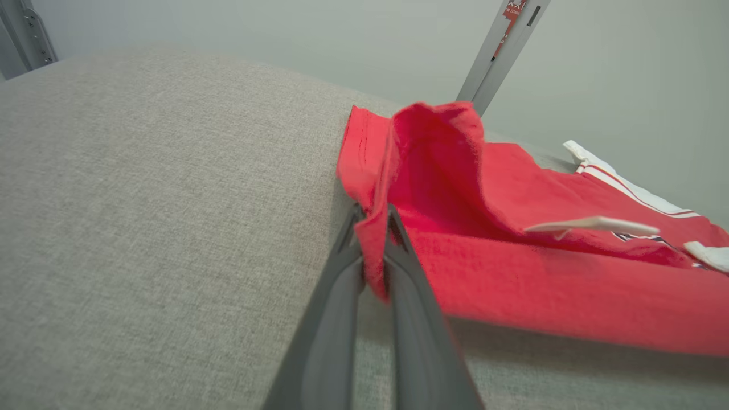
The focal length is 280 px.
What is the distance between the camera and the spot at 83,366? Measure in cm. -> roughly 9.8 cm
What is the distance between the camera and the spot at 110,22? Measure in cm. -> roughly 56.0 cm
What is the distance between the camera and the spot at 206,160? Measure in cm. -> roughly 18.5 cm
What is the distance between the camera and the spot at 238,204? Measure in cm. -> roughly 16.6 cm
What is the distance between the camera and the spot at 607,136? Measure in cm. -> roughly 63.1 cm
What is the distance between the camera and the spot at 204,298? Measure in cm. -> roughly 12.6 cm
